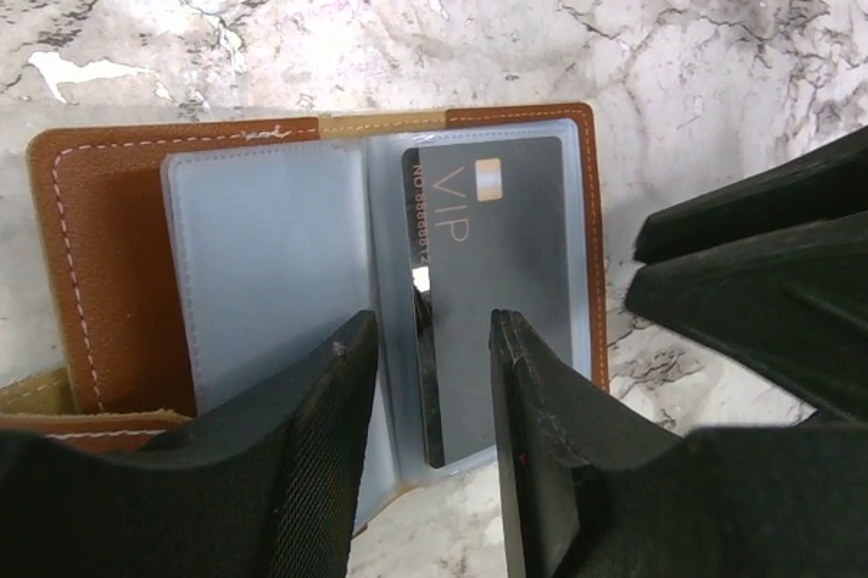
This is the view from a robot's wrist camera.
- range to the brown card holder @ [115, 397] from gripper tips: 6.9 cm.
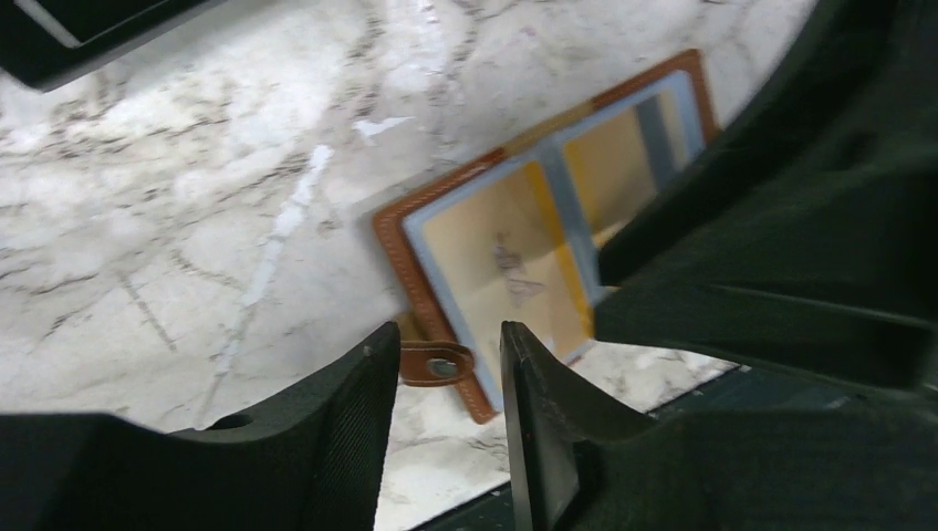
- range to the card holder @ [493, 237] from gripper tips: 4.8 cm.
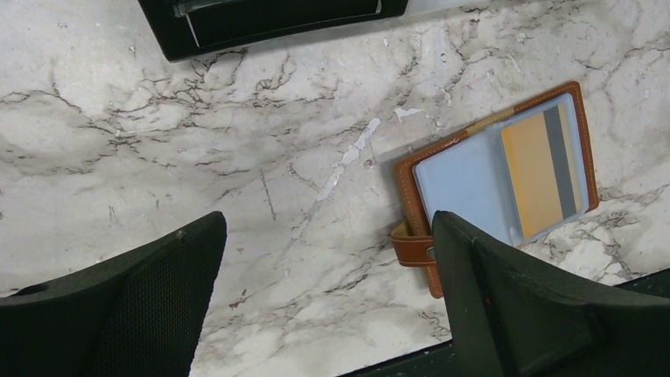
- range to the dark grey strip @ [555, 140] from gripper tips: 19.7 cm.
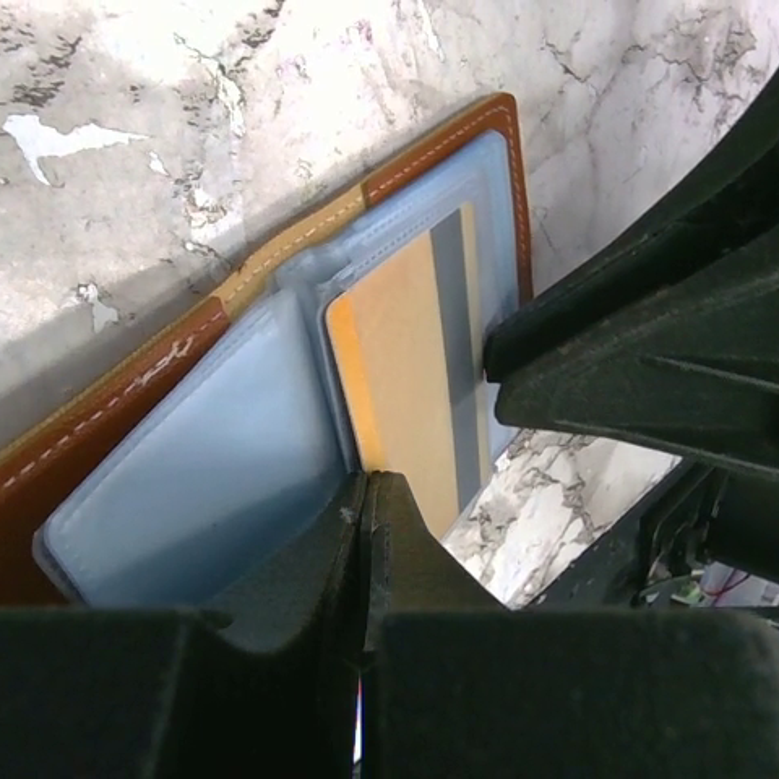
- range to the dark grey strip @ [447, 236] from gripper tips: 5.8 cm.
